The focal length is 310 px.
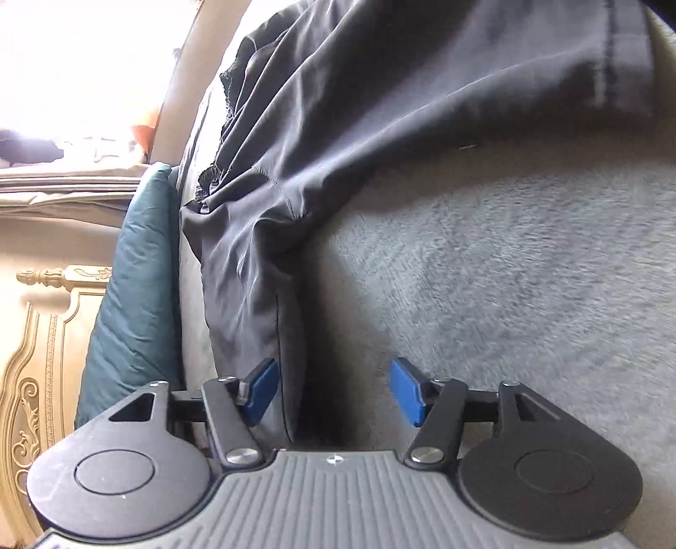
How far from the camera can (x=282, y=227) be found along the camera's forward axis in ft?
0.74

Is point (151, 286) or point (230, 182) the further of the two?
point (151, 286)

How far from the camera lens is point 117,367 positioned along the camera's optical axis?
23.37 inches

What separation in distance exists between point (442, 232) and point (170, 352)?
0.67 metres

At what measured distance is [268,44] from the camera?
0.894 feet

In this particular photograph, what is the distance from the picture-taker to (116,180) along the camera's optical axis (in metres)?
1.24

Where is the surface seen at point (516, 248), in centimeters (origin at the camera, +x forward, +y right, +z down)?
(11.6, 7.5, -1.7)

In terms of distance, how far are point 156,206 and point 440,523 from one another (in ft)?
3.03

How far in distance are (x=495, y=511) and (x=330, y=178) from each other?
7.24 inches

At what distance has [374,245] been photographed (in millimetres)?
183

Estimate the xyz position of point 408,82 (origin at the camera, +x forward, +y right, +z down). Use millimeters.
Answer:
(148, 41, -118)

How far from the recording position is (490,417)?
0.264ft

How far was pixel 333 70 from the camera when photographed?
169mm

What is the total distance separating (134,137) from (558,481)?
1922 millimetres

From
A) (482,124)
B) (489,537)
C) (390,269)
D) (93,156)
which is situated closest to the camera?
(489,537)

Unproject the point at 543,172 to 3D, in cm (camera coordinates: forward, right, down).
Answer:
(10.3, 8.5, -4.8)

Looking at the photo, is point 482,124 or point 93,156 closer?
point 482,124

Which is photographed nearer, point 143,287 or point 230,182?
point 230,182

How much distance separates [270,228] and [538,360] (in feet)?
0.62

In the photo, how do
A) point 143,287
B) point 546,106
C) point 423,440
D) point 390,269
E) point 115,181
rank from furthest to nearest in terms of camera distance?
point 115,181 > point 143,287 > point 390,269 > point 546,106 > point 423,440

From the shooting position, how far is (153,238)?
2.366 ft

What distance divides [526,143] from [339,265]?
138 mm

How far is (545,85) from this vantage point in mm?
80
